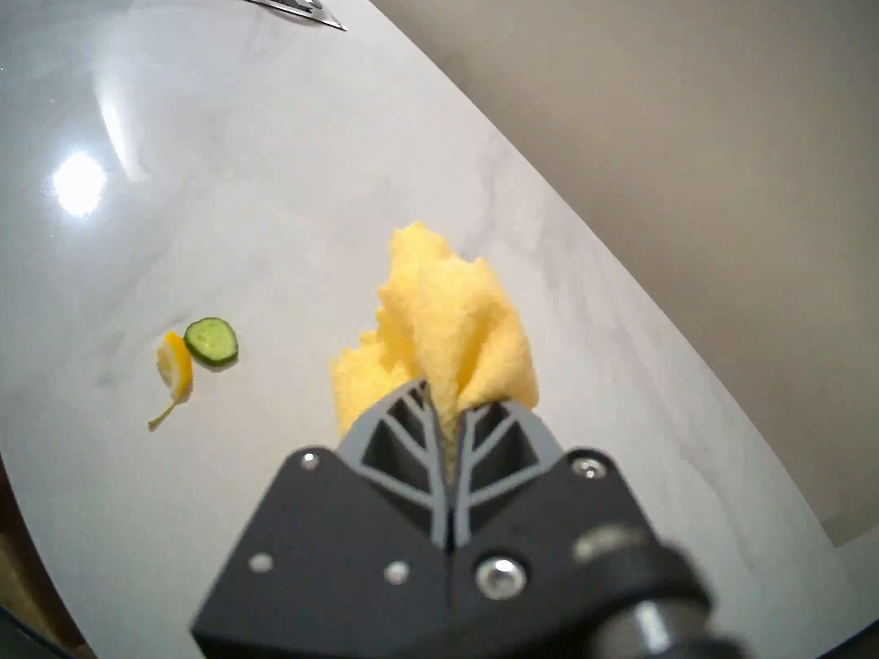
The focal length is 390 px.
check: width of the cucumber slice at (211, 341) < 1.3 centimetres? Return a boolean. false
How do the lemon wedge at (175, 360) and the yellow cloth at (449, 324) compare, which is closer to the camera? the yellow cloth
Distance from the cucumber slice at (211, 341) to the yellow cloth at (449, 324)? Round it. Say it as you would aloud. eighteen centimetres
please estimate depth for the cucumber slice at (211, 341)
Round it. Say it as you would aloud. twenty-one centimetres
